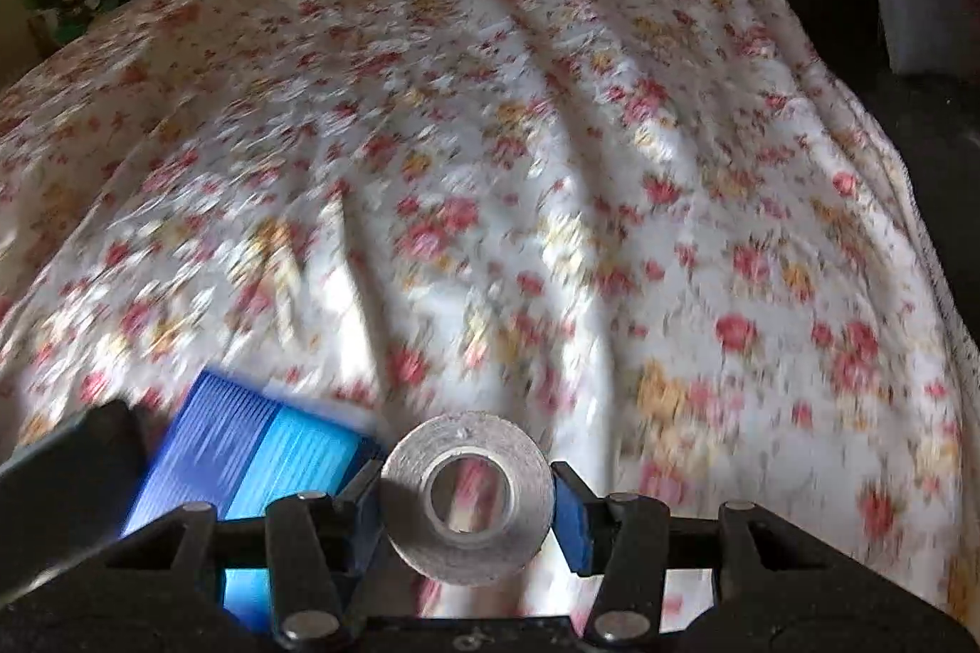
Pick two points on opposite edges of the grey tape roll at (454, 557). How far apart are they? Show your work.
True size ≈ 4.2 cm
Edge pixels: (466, 412), (466, 585)
Apparent size = 585 - 412 = 173 px
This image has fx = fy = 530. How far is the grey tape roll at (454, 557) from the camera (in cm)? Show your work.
Depth = focal length · true size / apparent size = 530 · 4.2 / 173 = 12.9 cm
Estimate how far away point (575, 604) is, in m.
0.195
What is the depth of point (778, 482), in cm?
20.4
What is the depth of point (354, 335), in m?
0.270
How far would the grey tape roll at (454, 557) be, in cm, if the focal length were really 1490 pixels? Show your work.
Depth = focal length · true size / apparent size = 1490 · 4.2 / 173 = 36.2 cm
